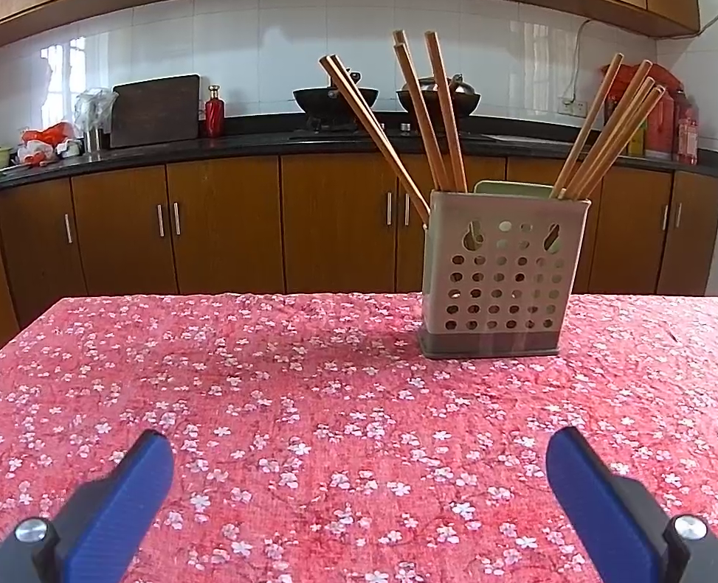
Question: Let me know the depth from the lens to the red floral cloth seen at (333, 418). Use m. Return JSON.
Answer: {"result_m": 0.30}

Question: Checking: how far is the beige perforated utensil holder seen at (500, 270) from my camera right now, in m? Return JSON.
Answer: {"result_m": 0.35}

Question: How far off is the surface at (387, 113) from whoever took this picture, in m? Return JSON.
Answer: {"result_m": 1.82}

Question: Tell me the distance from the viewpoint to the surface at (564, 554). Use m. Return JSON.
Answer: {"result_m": 0.19}

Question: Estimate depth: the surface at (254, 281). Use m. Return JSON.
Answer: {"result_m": 1.52}

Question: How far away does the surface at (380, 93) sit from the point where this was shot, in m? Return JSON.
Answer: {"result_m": 1.86}

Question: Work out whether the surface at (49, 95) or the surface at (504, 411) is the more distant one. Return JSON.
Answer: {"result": "surface at (49, 95)"}

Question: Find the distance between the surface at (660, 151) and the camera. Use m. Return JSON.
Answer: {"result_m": 1.68}

